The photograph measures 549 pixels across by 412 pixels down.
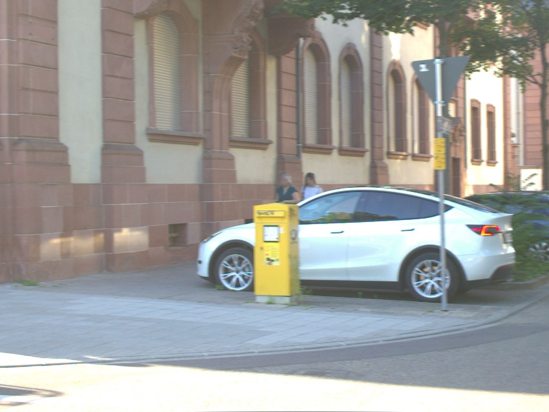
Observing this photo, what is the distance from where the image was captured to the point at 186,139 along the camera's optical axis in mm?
22192

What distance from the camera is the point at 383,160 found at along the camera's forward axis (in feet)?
109

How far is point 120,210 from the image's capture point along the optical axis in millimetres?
19594

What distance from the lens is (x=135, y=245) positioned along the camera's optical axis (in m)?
19.9

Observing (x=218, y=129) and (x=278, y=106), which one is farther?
(x=278, y=106)

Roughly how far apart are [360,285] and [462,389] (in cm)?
777

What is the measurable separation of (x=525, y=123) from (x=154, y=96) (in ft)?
143

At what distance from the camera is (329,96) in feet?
98.3

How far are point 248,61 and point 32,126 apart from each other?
23.9 ft

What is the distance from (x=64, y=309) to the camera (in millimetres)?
14340

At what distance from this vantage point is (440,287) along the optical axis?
16.2 m

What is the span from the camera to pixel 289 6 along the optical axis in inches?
1001

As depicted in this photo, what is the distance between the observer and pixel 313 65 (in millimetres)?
28636

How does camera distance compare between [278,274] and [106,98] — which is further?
[106,98]

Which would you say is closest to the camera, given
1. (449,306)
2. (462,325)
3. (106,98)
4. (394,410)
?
(394,410)

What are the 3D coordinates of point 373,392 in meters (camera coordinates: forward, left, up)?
(8.84, -0.74, -1.39)

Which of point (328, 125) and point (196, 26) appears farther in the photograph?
point (328, 125)

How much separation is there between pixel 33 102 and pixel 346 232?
5012 mm

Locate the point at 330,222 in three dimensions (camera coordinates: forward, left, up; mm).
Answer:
(16801, -796, -243)

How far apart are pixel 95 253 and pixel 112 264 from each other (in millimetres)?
501

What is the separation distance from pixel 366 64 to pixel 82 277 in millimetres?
16056

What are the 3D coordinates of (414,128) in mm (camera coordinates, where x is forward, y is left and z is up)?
(36479, -4342, 2401)

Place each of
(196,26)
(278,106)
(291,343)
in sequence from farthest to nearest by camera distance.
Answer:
1. (278,106)
2. (196,26)
3. (291,343)
